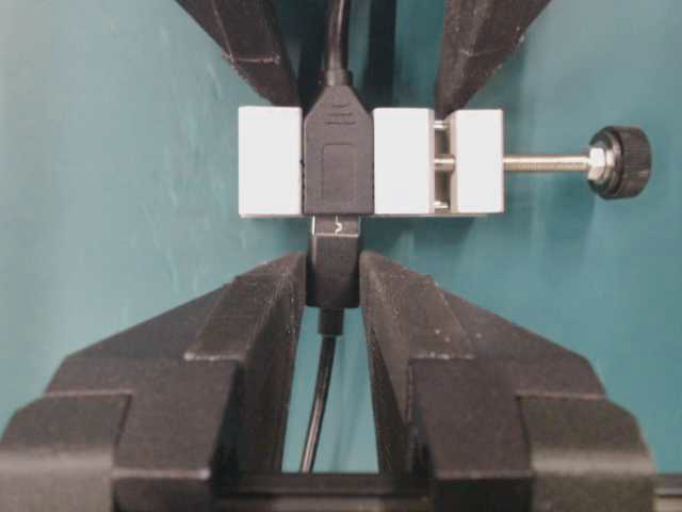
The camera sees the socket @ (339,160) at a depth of 16.3cm.
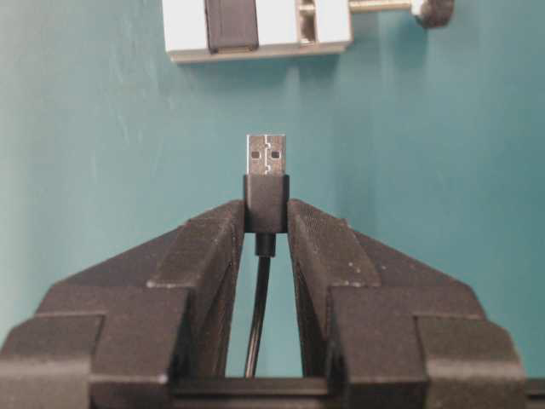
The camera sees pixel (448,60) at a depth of 20.9cm.
